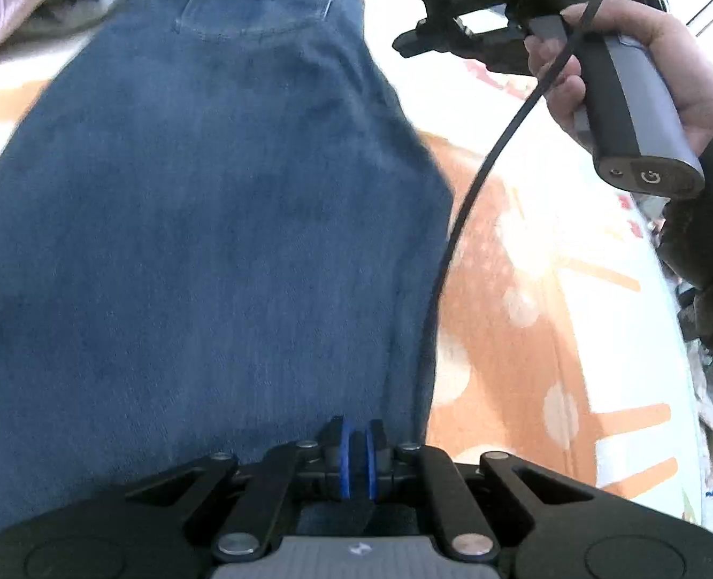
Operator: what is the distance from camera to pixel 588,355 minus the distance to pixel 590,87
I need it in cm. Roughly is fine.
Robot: About 16 cm further away.
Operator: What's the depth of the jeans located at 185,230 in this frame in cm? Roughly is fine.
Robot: Somewhere near 20 cm.
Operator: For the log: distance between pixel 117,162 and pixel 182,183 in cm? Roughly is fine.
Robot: Straight line: 5 cm.
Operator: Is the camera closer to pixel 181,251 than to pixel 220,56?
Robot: Yes.
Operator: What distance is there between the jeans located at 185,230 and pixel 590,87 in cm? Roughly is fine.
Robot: Estimated: 23 cm.
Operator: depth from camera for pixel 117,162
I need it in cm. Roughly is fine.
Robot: Estimated at 20 cm.
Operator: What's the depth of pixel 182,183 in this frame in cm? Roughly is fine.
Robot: It's roughly 22 cm from the lens.
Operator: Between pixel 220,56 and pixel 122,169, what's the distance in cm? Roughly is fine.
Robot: 14 cm
